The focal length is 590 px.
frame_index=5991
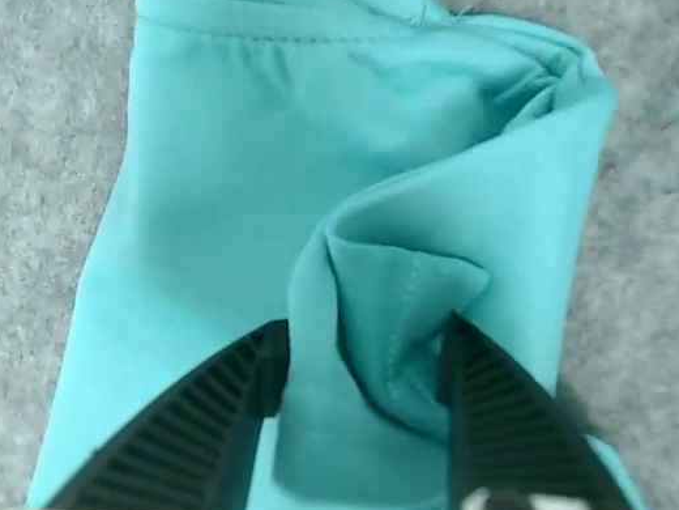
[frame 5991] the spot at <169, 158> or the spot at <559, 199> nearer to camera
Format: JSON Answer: {"estimate": "spot at <559, 199>"}
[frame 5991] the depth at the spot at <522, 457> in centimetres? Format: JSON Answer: {"estimate_cm": 8.9}
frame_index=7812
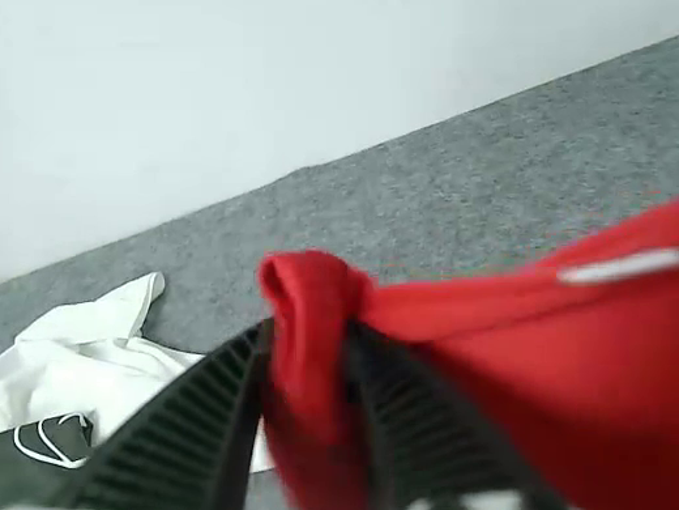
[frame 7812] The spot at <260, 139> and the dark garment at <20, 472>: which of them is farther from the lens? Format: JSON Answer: {"estimate": "spot at <260, 139>"}
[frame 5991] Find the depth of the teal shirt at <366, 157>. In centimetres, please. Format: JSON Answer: {"estimate_cm": 13.9}
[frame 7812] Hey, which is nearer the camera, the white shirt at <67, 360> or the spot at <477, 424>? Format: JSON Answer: {"estimate": "spot at <477, 424>"}
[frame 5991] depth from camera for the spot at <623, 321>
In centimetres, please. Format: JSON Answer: {"estimate_cm": 14.0}
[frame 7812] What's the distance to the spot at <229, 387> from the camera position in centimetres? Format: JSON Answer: {"estimate_cm": 10.8}
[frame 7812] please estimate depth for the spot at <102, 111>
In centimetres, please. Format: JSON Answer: {"estimate_cm": 50.7}
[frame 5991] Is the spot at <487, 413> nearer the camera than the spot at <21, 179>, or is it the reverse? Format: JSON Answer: {"estimate": "spot at <487, 413>"}
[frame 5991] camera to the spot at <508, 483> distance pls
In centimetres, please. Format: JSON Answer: {"estimate_cm": 8.4}
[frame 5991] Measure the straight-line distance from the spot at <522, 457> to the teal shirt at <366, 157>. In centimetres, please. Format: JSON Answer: {"estimate_cm": 7.6}
